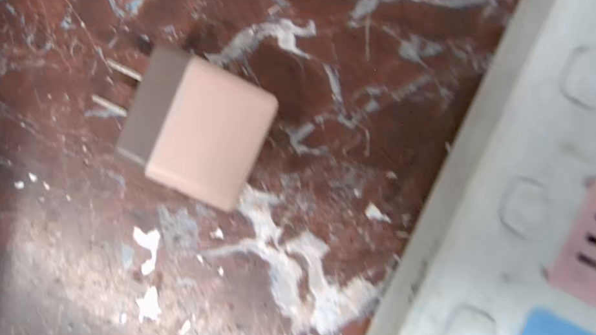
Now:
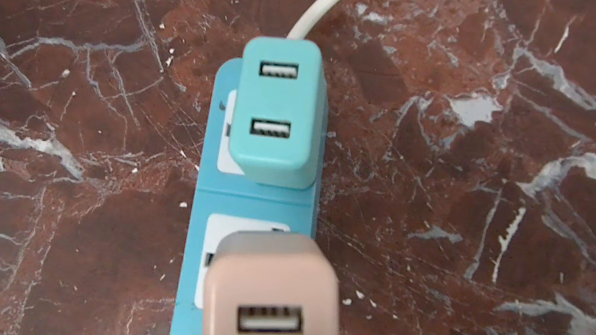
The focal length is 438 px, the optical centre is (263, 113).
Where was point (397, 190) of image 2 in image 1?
[76, 63]
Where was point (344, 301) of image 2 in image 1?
[10, 184]
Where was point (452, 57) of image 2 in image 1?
out of view
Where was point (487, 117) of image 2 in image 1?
out of view
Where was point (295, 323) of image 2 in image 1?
moved
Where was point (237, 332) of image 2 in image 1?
moved
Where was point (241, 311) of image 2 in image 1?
moved
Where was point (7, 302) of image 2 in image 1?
out of view
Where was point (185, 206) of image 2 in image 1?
out of view
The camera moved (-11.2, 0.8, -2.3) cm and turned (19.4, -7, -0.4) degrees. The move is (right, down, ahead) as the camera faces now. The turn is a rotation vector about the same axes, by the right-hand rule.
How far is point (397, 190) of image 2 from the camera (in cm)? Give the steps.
Same point in image 1: (76, 63)
Lens distortion: small
With the camera's turn undone = (76, 63) rotated by (-19.4, 7, 0.4) degrees = (134, 211)
Disparity in x = 134 - 397 = -263 px
Pixels from centre = 134 - 263 = -129 px
Depth = (focal length * move right - pixels from centre * move ahead) / disparity = (438 * (-11.2) - (-129) * (-2.3)) / (-263) = (-4905.6 - 296.7) / (-263) = -5202.3 / (-263) = 19.8 cm
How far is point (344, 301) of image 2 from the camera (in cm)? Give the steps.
Same point in image 1: (10, 184)
Lens distortion: small, but non-square pixels can throw off triangulation
Depth ~ 18.8 cm
